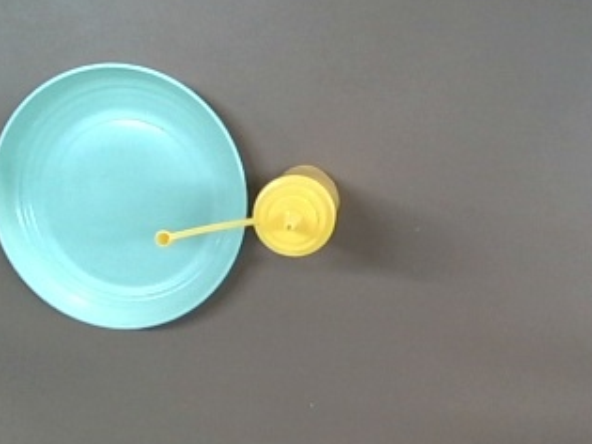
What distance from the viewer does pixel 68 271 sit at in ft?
1.904

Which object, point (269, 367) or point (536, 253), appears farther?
point (269, 367)

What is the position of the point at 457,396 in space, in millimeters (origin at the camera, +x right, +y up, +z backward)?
(129, -139, -566)

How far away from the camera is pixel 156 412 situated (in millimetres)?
597

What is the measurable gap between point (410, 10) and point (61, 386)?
408mm

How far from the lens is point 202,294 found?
55.5 centimetres

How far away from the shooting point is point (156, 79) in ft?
1.783

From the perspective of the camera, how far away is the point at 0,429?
614 mm

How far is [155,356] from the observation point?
59.1cm

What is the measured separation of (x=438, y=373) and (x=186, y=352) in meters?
0.203

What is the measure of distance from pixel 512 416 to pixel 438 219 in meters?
0.169

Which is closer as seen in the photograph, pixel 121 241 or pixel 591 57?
pixel 591 57

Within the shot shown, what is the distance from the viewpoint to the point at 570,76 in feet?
1.747

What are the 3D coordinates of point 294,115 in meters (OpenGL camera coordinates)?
(-0.001, 0.079, -0.558)

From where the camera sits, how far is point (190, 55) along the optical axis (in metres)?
0.563

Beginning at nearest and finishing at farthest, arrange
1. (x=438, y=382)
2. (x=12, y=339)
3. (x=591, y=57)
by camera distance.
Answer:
(x=591, y=57) → (x=438, y=382) → (x=12, y=339)

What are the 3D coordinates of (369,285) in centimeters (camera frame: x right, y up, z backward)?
(5.7, -5.0, -56.5)

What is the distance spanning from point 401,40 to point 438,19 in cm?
3.1

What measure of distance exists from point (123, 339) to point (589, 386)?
1.229 feet

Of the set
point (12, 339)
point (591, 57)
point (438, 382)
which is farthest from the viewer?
point (12, 339)

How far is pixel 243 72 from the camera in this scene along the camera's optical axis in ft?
1.835

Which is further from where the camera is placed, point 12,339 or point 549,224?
point 12,339

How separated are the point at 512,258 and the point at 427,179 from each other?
0.089 meters
